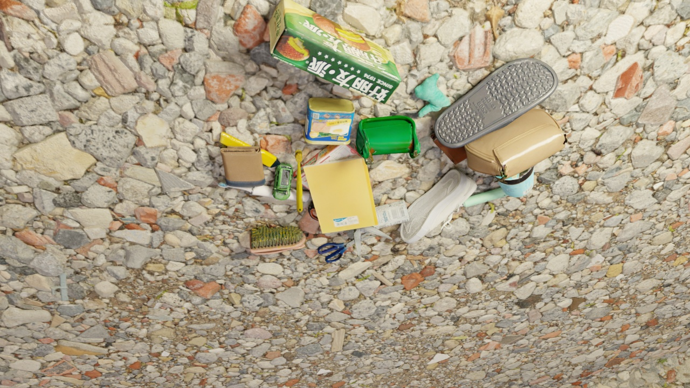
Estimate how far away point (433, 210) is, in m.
1.238
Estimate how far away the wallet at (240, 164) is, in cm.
110.0
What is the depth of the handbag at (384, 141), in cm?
106.4
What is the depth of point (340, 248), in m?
1.388
